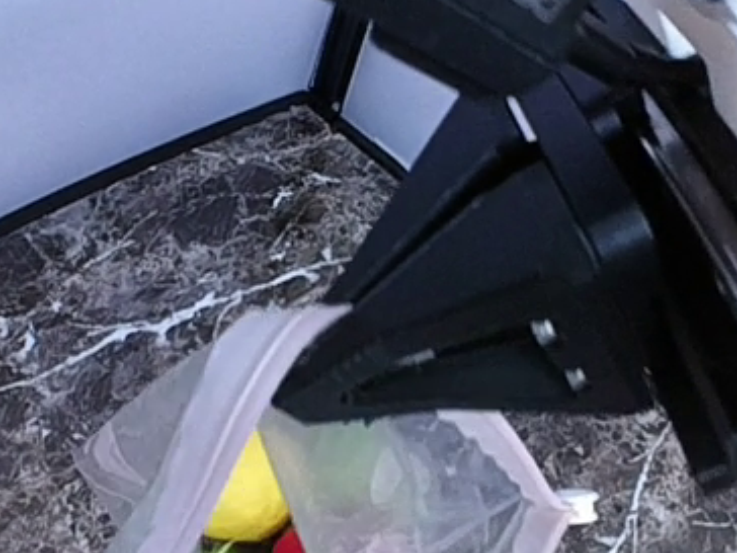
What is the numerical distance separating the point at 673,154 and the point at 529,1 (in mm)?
48

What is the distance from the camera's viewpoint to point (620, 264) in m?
0.10

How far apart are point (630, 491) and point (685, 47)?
0.47 metres

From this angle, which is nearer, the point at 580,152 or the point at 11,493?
the point at 580,152

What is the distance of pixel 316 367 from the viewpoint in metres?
0.14

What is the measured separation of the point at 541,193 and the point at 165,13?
1.643 feet

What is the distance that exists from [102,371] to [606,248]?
419mm

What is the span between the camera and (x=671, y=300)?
103mm

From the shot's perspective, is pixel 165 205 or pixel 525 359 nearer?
pixel 525 359

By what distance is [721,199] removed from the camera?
0.09 metres

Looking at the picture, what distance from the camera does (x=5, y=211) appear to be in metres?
0.52

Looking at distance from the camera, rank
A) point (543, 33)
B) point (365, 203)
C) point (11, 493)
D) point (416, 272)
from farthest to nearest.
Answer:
point (365, 203) > point (11, 493) > point (416, 272) > point (543, 33)

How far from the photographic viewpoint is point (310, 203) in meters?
0.60

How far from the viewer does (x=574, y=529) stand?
0.46m

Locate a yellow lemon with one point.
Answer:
(248, 491)

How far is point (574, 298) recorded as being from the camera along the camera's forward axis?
10.1 cm

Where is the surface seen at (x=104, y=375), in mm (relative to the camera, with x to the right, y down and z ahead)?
(-180, 66, 446)

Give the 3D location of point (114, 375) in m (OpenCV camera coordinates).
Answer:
(-0.173, 0.066, 0.449)
